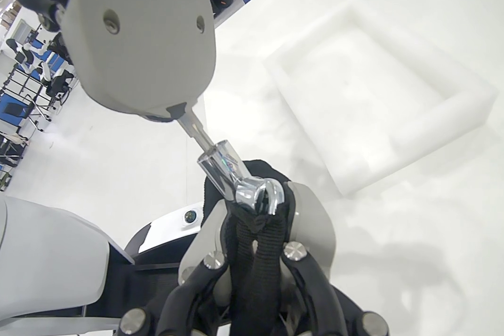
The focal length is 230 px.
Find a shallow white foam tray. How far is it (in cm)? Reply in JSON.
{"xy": [376, 97], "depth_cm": 27.4}
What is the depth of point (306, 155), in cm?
30.4
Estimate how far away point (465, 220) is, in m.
0.20
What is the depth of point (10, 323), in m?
0.33
